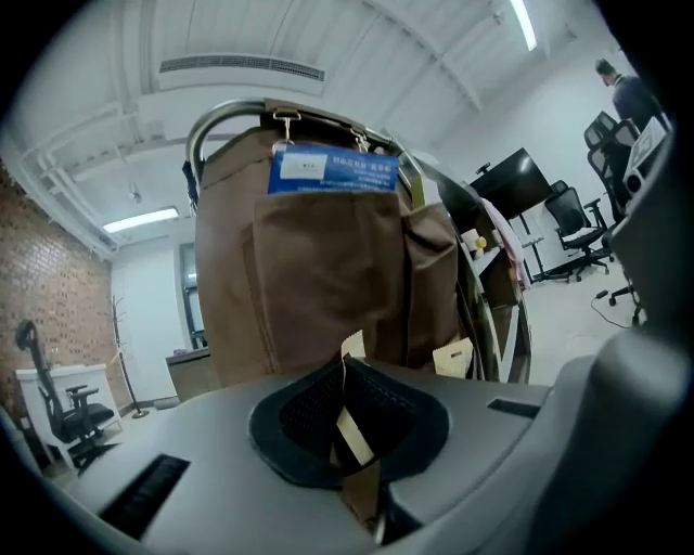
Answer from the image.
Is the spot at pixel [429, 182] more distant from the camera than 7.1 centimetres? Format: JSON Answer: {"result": true}
